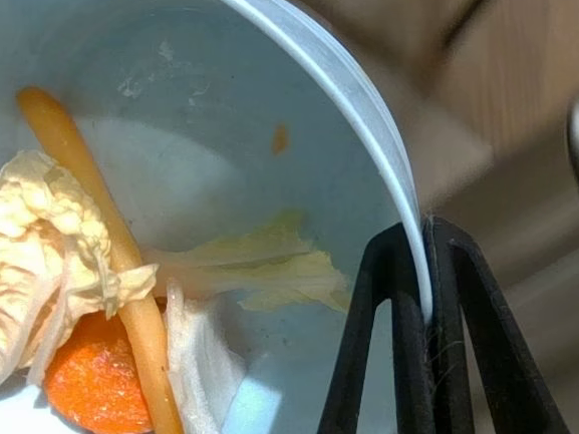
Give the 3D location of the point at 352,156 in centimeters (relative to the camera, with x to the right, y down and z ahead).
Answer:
(1.4, -1.3, 14.3)

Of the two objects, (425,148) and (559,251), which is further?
(425,148)

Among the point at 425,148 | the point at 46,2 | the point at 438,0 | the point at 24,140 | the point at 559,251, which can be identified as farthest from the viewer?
the point at 438,0

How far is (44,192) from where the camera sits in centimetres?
15.2

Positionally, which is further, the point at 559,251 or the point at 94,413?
the point at 559,251

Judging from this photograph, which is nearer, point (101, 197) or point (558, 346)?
point (101, 197)

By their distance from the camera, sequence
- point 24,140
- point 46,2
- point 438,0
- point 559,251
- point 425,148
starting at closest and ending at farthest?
point 46,2, point 24,140, point 559,251, point 425,148, point 438,0

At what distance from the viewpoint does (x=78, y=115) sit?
160 mm

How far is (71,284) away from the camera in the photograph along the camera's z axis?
0.497 feet

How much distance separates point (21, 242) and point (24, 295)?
0.012 m

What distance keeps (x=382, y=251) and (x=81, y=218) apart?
73mm

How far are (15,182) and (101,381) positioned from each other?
50mm

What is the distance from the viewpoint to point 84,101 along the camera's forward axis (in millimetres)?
159

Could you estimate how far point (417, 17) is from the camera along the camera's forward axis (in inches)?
46.88

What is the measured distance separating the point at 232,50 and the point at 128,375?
80mm

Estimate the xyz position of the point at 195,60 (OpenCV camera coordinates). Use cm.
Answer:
(-2.0, -3.4, 14.7)

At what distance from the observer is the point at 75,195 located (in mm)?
154

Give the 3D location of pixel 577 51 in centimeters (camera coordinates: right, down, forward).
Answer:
(66.6, -38.4, 145.1)

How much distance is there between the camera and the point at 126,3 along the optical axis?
139mm

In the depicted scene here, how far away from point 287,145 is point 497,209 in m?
0.433

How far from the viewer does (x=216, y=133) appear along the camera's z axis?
0.509 feet

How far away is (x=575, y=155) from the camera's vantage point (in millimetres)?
472

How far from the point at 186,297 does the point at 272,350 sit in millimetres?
26
